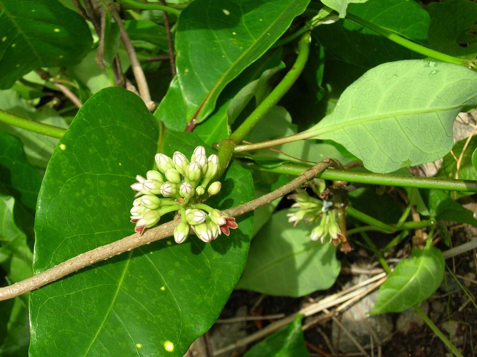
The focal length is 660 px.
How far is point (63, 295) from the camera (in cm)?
20.2
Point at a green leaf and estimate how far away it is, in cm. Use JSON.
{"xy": [125, 288], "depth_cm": 21.0}
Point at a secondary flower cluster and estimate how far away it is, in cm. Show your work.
Location: (182, 195)
Endpoints: (132, 184), (233, 217)
Span in the image = sqrt((233 - 132)^2 + (217 - 184)^2) = 106 px
Real span ≈ 3.4 cm
Depth = focal length * real span / span in the image = 660 * 3.4 / 106 = 21.2 cm
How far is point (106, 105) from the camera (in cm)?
21.9
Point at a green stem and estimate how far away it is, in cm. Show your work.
Location: (405, 42)
Endpoints: (346, 15), (463, 64)
Span in the image = sqrt((463 - 346)^2 + (64 - 15)^2) = 127 px
Real span ≈ 4.6 cm
Depth = focal length * real span / span in the image = 660 * 4.6 / 127 = 23.9 cm
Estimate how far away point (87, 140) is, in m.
0.213
